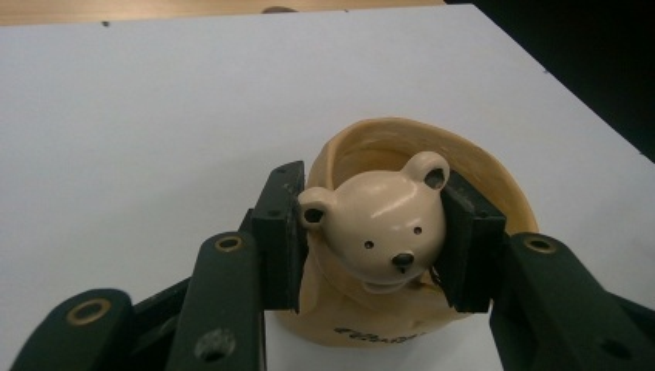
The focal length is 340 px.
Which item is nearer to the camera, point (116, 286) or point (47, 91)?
point (116, 286)

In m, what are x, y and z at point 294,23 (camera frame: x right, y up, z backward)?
(-0.028, 0.137, -0.282)

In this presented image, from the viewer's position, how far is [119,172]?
0.167m

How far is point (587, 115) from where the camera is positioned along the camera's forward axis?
1.106 ft

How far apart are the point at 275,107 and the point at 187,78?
0.193 feet

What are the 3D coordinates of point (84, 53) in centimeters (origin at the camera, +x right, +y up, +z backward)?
(-14.8, 8.1, -20.3)

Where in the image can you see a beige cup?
(420, 163)

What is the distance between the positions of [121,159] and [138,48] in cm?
9.0

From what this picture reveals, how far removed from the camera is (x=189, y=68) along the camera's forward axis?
0.219 meters

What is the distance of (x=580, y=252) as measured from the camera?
8.92 inches

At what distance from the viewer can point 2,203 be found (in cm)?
14.4

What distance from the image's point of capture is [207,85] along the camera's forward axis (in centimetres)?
21.6

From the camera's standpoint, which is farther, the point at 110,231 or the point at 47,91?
the point at 47,91

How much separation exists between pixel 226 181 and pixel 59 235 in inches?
2.98

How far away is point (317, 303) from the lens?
0.101 meters

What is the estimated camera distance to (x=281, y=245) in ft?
0.245

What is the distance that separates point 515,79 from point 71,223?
0.376 m

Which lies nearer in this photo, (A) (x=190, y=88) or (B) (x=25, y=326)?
(B) (x=25, y=326)
